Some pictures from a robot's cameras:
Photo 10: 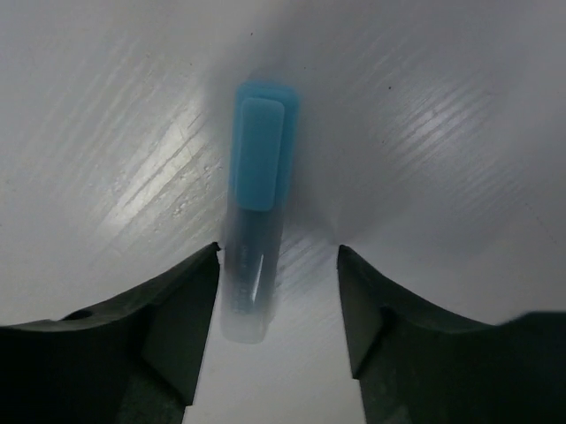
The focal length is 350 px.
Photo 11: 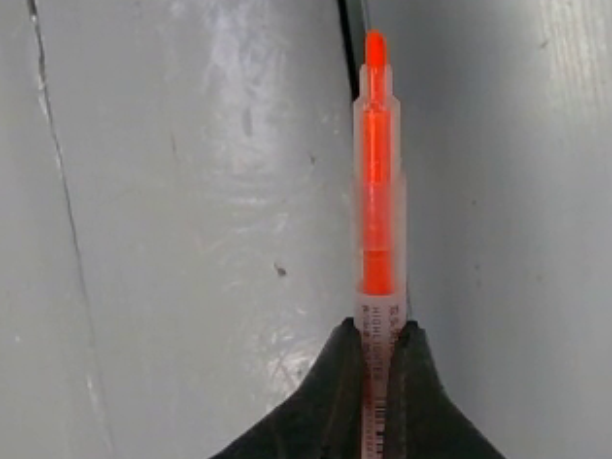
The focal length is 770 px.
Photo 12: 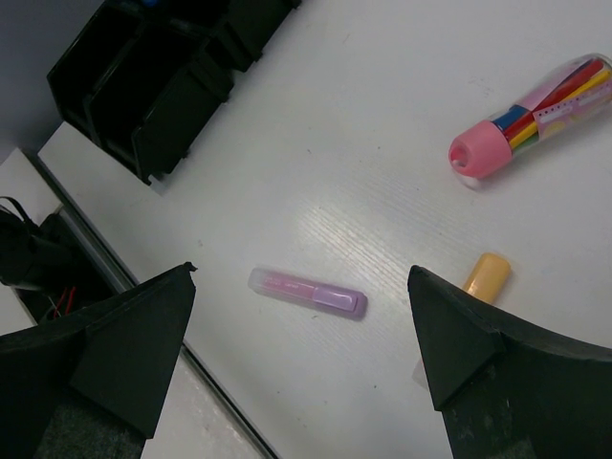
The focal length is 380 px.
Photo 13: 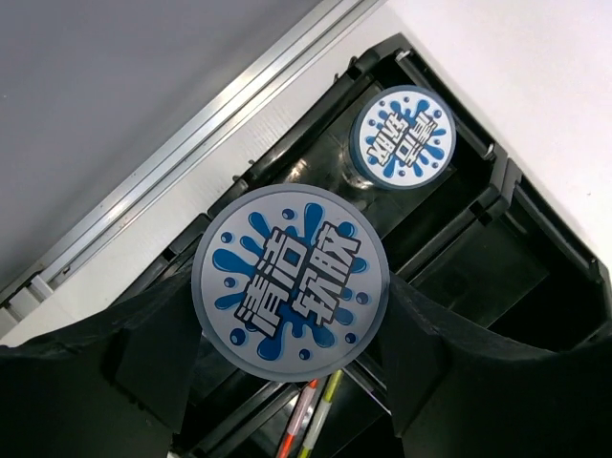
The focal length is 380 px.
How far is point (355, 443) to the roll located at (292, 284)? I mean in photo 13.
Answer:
28.2 cm or so.
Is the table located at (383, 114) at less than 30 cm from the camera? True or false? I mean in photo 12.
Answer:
false
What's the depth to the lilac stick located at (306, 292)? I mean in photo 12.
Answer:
About 34.4 cm.
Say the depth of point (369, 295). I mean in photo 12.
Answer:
Its depth is about 33.6 cm.
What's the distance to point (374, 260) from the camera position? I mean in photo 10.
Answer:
15.7 cm or so.
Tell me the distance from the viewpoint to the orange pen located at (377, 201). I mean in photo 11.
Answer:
It's roughly 12.2 cm from the lens.
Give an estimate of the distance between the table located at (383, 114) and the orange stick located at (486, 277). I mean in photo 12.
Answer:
19.7 cm
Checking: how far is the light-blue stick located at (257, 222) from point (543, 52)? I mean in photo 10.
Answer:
Roughly 12.0 cm in a straight line.
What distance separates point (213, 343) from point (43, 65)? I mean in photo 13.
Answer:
Roughly 15.1 cm in a straight line.
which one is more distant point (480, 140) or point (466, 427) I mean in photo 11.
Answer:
I'd go with point (480, 140).
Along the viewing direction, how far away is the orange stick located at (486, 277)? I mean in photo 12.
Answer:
It's about 29.0 cm away.
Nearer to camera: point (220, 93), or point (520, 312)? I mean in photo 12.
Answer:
Point (520, 312).
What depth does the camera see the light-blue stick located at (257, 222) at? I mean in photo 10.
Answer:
I'd estimate 13.8 cm.
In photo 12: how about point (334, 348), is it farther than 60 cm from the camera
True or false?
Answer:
false
